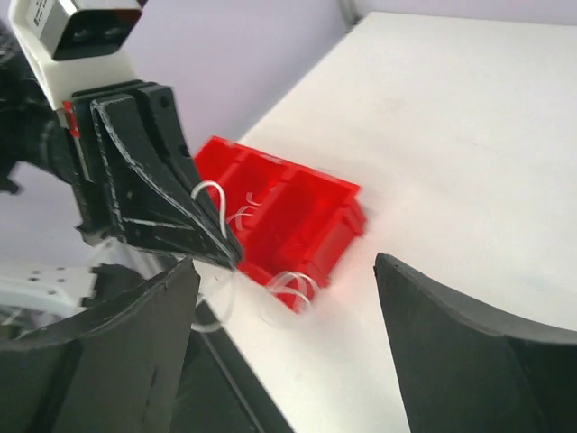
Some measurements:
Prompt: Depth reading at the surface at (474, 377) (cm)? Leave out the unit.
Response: 7.2

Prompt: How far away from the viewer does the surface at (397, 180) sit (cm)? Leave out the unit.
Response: 52.9

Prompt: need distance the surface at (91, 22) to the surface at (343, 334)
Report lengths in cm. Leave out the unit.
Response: 39.6

